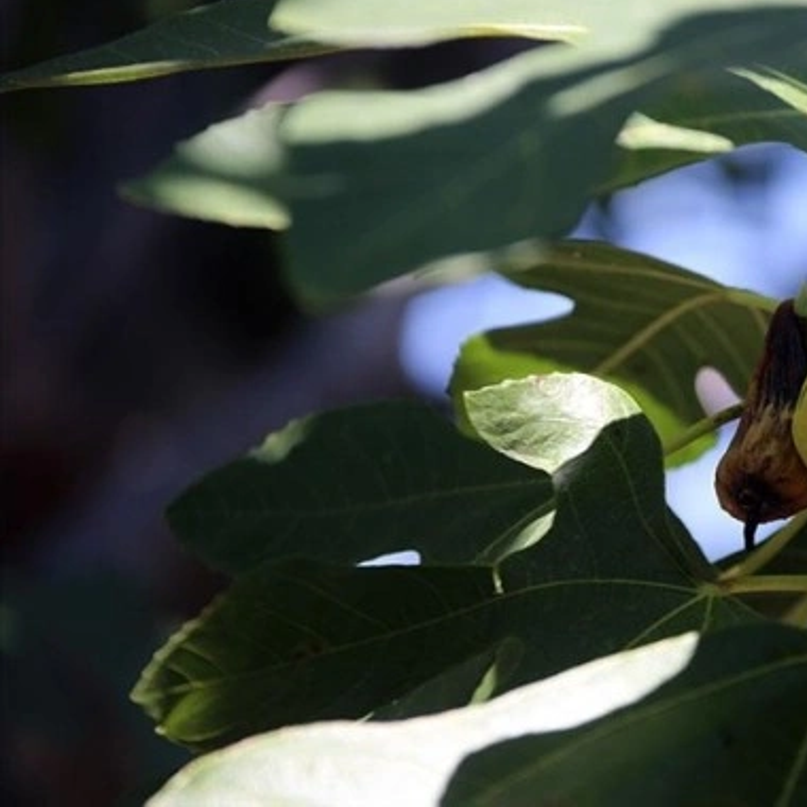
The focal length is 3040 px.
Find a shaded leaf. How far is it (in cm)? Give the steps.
Position in the image: (449, 610)
Edge pixels: (147, 708), (682, 529)
Size in pixels = sqrt((682 - 147)^2 + (708 - 529)^2) = 564 px
Actual size: about 11.6 cm
Depth = focal length * actual size / size in pixels = 3040 * 11.6 / 564 = 62.5 cm
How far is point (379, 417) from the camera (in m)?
0.714
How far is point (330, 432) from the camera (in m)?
0.715
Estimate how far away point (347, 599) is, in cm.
63.0
